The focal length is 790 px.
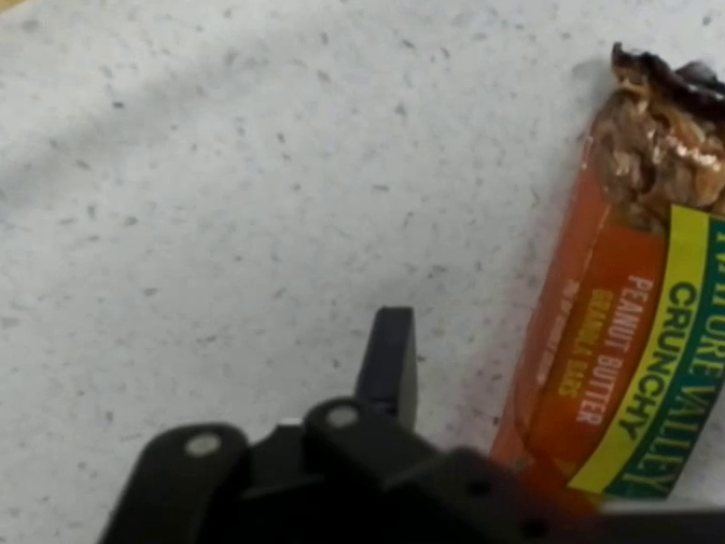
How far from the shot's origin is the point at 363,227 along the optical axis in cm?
17.5

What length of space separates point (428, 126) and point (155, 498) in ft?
0.312

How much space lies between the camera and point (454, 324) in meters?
0.183

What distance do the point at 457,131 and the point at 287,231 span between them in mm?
43

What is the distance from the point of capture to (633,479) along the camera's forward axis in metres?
0.166

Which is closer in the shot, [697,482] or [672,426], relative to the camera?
[672,426]

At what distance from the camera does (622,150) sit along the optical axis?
0.474ft

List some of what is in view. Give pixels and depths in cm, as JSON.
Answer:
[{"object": "granola bar", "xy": [635, 350], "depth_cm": 15.5}]

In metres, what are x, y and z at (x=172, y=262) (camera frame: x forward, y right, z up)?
(0.181, -0.041, 0.002)

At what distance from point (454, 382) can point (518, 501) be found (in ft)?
0.336

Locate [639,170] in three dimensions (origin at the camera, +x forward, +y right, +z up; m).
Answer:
(0.143, 0.052, 0.019)

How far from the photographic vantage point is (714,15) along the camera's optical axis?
153 mm

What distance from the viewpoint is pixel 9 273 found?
0.184 m

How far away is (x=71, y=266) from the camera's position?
0.183m

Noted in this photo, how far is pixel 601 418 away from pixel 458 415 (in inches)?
1.59

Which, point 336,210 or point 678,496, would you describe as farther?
point 678,496

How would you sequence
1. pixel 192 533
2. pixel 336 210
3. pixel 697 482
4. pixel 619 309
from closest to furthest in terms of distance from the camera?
pixel 192 533 → pixel 619 309 → pixel 336 210 → pixel 697 482

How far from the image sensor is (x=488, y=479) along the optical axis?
3.59 inches
